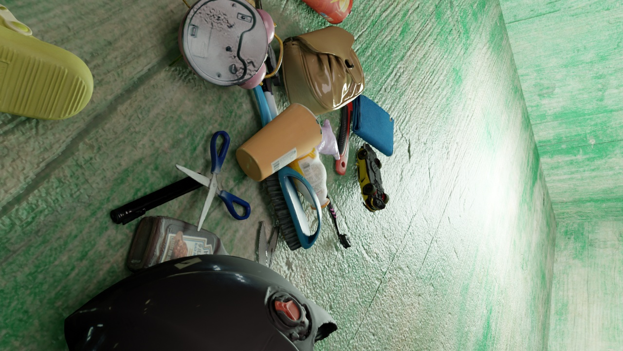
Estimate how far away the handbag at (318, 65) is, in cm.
81.3
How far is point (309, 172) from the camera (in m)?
0.730
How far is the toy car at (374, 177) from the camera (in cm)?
95.0
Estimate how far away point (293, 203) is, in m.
0.688
